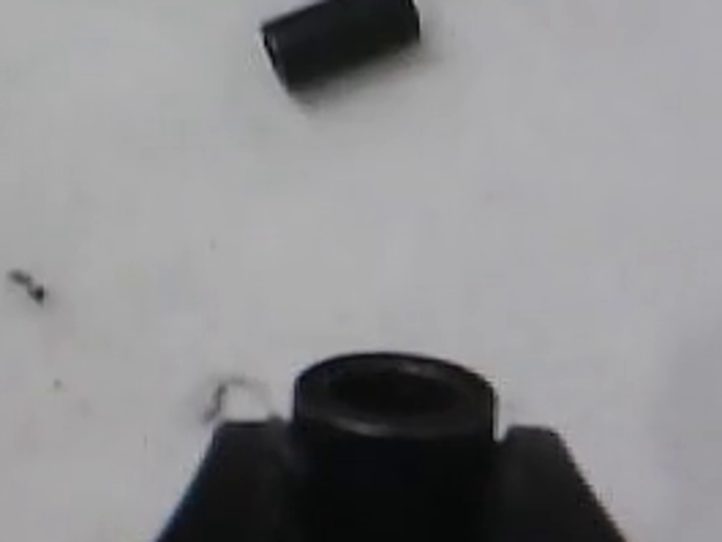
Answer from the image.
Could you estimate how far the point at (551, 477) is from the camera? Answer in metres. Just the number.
0.106
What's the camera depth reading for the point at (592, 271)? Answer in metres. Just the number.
0.287
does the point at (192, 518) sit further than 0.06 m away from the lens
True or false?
True.
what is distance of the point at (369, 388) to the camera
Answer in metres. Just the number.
0.115
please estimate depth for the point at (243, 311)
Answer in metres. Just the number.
0.288
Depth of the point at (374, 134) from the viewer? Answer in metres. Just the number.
0.301
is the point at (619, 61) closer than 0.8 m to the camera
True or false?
True.
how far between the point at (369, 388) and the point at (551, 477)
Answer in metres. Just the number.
0.018
